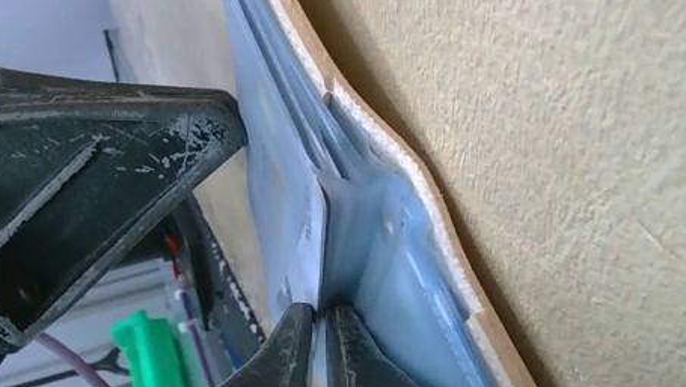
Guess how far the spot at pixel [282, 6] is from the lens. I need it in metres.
0.121 m.

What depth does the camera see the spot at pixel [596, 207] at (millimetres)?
66 mm.

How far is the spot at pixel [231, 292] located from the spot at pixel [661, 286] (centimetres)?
26.3 cm.

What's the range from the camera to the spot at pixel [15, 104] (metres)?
0.154 m.

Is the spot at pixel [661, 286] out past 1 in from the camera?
Yep.

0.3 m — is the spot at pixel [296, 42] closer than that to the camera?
Yep.

